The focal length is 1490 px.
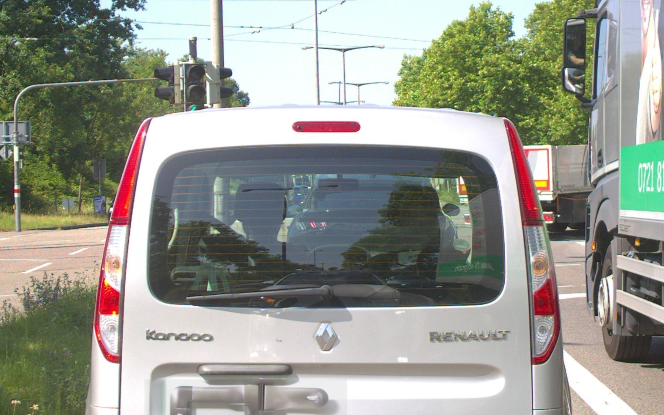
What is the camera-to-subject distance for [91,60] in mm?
69727

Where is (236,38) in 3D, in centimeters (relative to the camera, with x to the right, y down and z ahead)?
(-151, -265, 2350)

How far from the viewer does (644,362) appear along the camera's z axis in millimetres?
12224

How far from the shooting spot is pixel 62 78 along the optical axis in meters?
67.2

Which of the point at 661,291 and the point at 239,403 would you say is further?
the point at 661,291

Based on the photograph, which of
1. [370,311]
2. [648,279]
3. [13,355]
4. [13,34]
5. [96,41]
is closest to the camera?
[370,311]

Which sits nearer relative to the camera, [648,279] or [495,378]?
[495,378]

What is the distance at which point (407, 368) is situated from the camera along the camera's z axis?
196 inches

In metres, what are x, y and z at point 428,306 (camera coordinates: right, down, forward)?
(0.33, 0.34, 5.06)

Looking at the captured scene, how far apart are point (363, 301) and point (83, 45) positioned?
69469 millimetres

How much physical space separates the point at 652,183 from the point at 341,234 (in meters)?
6.23

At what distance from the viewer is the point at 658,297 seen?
11113mm

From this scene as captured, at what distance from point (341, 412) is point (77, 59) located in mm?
66323

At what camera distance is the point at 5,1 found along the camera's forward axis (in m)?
70.9

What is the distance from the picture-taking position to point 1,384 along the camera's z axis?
8121 millimetres

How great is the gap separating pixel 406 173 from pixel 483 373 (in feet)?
2.36

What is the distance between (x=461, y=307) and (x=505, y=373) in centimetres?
27

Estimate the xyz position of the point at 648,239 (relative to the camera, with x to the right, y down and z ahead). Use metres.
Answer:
(2.29, 0.23, 10.79)

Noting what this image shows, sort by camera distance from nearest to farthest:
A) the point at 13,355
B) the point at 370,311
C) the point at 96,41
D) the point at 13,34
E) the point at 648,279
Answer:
the point at 370,311, the point at 13,355, the point at 648,279, the point at 13,34, the point at 96,41

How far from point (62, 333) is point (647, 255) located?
4.81 m

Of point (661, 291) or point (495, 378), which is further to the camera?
point (661, 291)

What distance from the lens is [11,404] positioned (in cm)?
803

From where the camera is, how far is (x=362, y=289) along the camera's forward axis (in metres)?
5.08
